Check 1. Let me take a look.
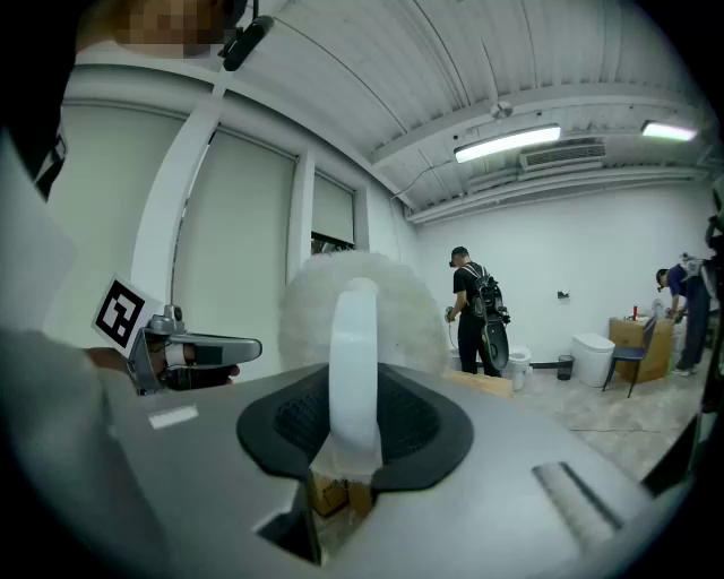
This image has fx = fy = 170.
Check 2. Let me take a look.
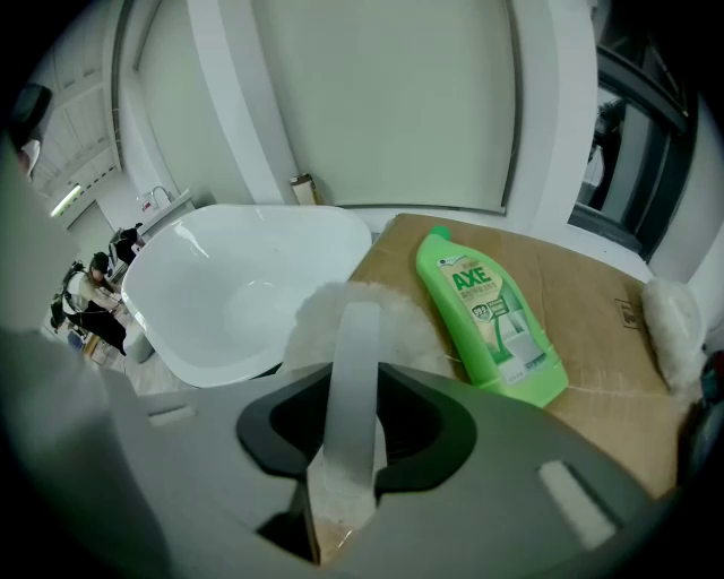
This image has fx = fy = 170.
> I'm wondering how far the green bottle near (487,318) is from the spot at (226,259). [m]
1.19
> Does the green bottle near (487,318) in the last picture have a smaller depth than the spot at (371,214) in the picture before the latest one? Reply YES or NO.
YES
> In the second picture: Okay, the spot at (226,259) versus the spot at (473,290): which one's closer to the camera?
spot at (473,290)
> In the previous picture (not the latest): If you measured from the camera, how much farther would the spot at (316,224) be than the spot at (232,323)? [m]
0.66
